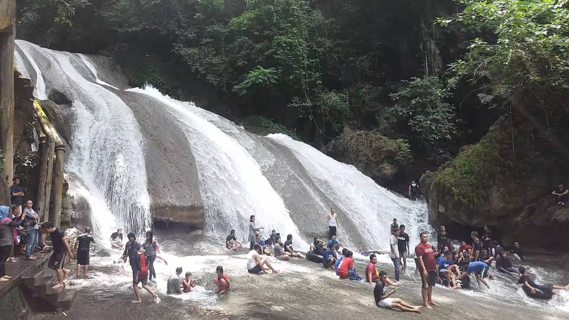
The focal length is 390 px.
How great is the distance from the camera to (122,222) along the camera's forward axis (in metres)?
12.2

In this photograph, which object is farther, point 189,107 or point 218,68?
point 218,68

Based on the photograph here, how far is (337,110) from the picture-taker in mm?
24969

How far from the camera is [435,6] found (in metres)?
24.0

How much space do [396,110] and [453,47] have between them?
5.62 metres

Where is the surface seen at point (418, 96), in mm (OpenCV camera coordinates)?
(7421, -3519, 21922)

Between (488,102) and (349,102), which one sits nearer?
(488,102)

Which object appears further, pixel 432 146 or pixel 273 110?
pixel 273 110

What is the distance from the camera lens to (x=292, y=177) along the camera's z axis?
17.8 metres

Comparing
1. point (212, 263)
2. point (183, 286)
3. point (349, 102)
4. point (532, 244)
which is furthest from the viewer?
point (349, 102)

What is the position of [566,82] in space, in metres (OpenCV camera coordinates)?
(9.82, -2.68, 13.71)

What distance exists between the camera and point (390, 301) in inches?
299

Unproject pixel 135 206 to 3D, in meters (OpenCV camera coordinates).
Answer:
(-4.74, 1.48, 12.53)

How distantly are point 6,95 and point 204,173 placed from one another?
6710 millimetres

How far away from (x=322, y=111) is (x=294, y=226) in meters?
11.7

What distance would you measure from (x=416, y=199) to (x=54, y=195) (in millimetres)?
15936

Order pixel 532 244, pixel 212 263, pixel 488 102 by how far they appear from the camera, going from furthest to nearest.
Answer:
pixel 488 102, pixel 532 244, pixel 212 263

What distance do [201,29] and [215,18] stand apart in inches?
69.6

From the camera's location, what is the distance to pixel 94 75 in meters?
22.9

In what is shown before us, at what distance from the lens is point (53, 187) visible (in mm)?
10844

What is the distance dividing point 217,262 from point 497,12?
39.3ft

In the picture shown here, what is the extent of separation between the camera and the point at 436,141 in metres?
21.2

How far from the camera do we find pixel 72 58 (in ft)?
76.6
